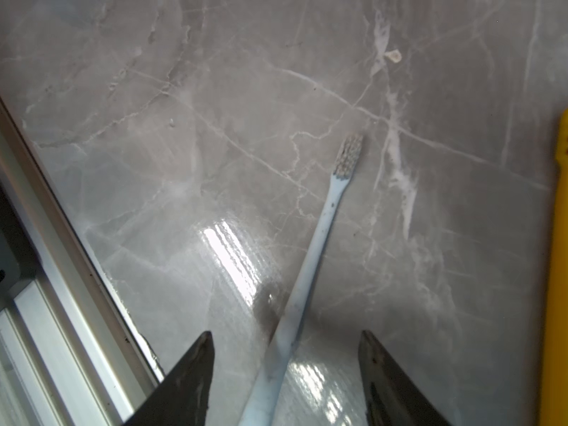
Estimate how far from the lens the spot at (x=411, y=161) is.
=> about 4.5 inches
Please report the distance between the lens and the spot at (x=21, y=32).
=> about 6.5 inches
how far past the spot at (x=526, y=307) is the spot at (x=133, y=172), depth-wise
=> about 1.6 inches
Report the point-to-point distance between the spot at (x=526, y=307) and the spot at (x=133, y=172).
=> about 8.3 inches
